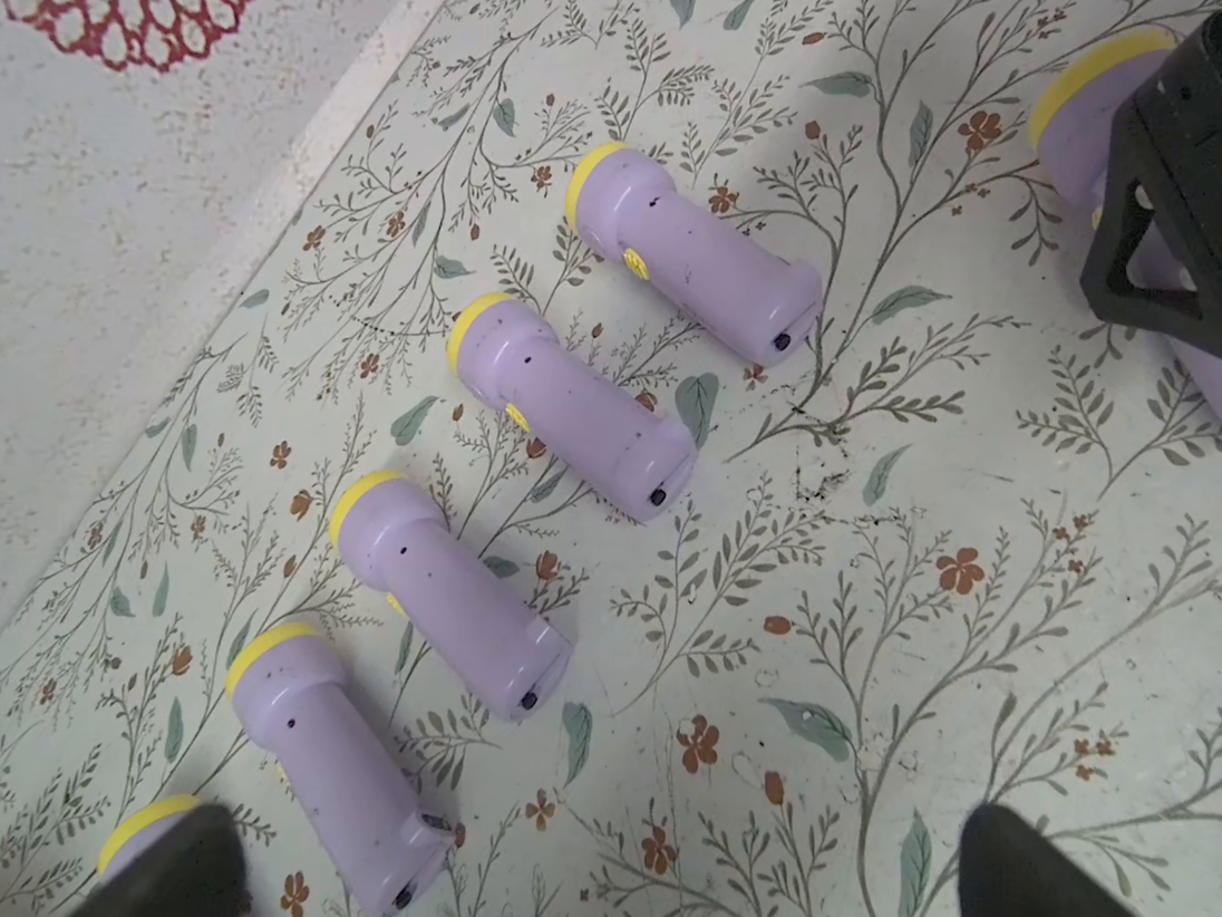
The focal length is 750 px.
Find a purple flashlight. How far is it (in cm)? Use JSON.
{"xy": [385, 840], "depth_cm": 28.1}
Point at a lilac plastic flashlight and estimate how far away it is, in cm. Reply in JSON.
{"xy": [748, 297], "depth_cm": 28.1}
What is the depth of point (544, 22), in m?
0.46
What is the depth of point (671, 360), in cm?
32.8
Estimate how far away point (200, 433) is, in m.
0.49
